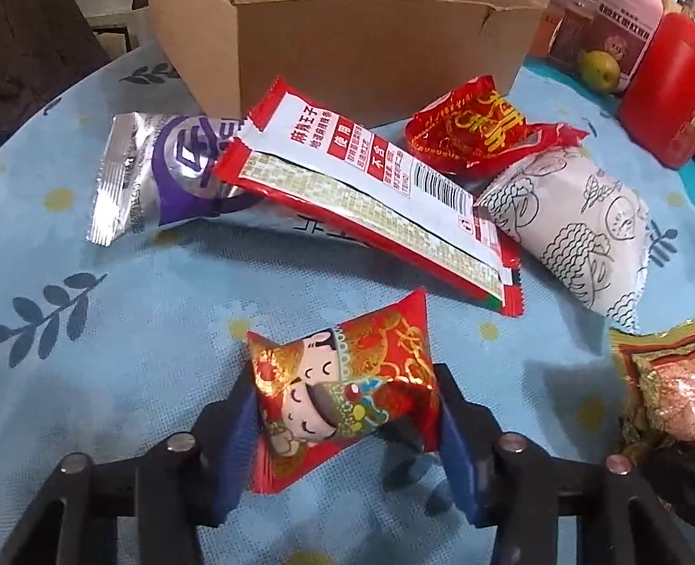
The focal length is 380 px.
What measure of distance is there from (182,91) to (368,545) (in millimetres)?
265

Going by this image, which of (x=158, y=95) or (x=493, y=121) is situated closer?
(x=493, y=121)

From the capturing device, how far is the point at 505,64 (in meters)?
0.221

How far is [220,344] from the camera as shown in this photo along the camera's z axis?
0.127 metres

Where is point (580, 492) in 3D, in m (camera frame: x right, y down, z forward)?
(0.052, 0.047, 0.062)

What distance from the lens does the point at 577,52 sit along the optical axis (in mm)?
325

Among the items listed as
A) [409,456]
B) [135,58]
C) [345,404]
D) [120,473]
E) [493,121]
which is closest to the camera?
[120,473]

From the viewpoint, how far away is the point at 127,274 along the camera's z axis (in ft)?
0.439

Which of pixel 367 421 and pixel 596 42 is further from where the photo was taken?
pixel 596 42

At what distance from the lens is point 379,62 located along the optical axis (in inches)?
6.39

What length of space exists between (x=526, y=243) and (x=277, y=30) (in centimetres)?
14.3

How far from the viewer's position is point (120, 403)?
0.109 m

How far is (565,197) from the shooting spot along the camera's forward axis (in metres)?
0.145

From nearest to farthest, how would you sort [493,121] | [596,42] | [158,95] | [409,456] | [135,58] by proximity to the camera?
[409,456], [493,121], [158,95], [135,58], [596,42]

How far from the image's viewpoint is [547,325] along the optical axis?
149 mm

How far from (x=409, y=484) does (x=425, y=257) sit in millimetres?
80

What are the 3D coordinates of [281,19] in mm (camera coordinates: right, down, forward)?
(-25, -101, 118)

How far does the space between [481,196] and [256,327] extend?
0.116 metres

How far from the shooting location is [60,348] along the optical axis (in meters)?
0.113

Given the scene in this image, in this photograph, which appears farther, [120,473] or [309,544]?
[309,544]

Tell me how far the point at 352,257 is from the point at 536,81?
293mm

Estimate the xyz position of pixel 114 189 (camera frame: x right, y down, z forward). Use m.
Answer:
(-0.090, -0.035, 0.121)

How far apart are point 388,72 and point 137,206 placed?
0.137 meters
